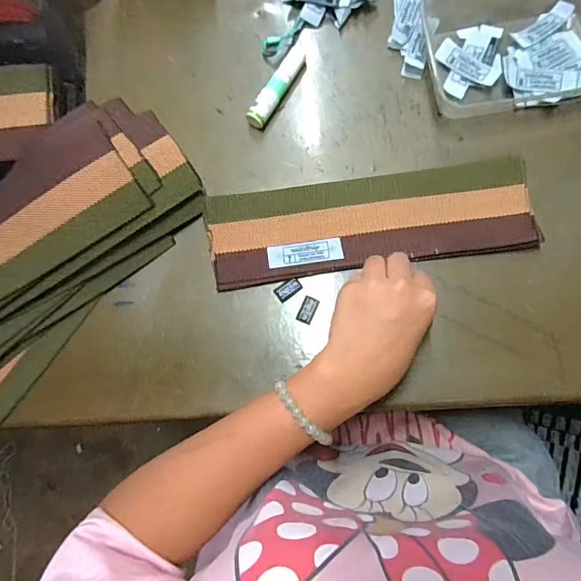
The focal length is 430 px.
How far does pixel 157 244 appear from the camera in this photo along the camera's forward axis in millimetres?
401

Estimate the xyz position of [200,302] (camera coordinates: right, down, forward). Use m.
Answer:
(-0.079, 0.011, 0.387)

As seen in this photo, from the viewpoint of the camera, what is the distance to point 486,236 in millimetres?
373

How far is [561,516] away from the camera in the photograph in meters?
0.406

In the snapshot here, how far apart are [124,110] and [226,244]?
0.140 meters

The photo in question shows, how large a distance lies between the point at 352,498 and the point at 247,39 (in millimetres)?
430

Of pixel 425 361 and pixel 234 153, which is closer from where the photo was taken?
pixel 425 361

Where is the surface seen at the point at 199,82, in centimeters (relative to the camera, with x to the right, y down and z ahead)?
(-8.7, -20.0, 43.1)

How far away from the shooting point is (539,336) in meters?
0.357

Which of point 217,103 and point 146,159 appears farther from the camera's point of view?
point 217,103

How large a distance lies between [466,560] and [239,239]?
28.7 cm

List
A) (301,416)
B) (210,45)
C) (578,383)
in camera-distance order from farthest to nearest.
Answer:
(210,45) > (578,383) > (301,416)

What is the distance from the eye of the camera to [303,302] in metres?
0.381

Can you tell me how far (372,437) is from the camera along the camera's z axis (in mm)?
470

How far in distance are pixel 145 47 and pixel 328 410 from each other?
39.6 cm

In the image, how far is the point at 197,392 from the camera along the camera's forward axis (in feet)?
1.219

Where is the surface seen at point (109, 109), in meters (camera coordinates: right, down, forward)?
(-0.150, -0.150, 0.373)

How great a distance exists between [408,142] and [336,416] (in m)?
0.261

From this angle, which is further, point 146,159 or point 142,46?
point 142,46

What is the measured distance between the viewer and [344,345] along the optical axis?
291 mm

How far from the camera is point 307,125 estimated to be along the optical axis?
413mm

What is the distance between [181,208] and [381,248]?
0.182 m

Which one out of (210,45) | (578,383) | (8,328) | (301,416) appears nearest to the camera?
(301,416)
